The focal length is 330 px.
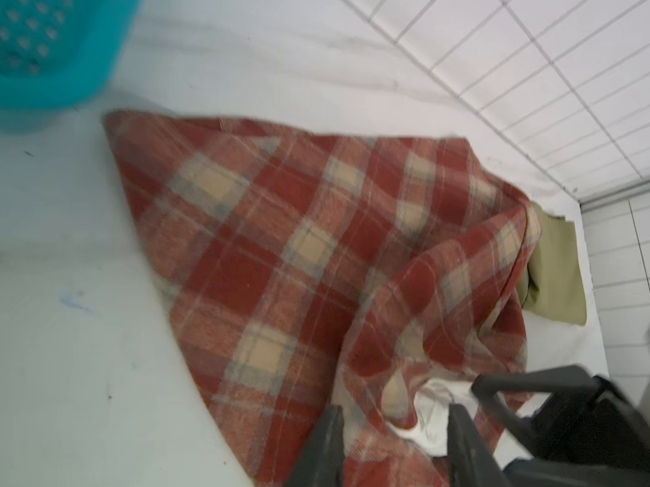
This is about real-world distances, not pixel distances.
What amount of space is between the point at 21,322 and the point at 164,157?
12.2 cm

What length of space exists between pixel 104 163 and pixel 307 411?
0.224 m

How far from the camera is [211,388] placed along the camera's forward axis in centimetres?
25.5

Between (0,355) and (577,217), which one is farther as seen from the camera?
(577,217)

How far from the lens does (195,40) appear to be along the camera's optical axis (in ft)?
1.008

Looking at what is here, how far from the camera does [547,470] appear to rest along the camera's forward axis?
14.8 cm

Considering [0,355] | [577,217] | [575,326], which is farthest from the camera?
[577,217]

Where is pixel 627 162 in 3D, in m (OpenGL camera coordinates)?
(0.660, 0.167, -0.610)

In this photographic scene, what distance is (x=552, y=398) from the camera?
0.203 m

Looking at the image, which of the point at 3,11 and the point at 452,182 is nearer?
the point at 3,11

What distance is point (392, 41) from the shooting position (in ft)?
1.494

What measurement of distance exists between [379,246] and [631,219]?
0.718 metres

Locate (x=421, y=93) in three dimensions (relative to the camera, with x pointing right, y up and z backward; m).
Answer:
(0.144, 0.207, -0.464)

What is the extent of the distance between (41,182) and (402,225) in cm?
29.4

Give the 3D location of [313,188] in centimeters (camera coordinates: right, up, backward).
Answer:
(-0.7, 5.0, -32.9)

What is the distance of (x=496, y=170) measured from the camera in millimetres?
527

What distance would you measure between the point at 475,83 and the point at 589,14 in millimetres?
180

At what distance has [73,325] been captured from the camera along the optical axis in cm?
23.1

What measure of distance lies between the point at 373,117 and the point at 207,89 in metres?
0.188

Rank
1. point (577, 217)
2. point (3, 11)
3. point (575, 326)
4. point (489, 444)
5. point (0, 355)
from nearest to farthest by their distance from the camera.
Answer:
point (0, 355) < point (3, 11) < point (489, 444) < point (575, 326) < point (577, 217)

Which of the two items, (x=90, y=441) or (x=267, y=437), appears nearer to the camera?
(x=90, y=441)

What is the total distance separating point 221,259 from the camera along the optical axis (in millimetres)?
276

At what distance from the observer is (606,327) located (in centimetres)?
65.0
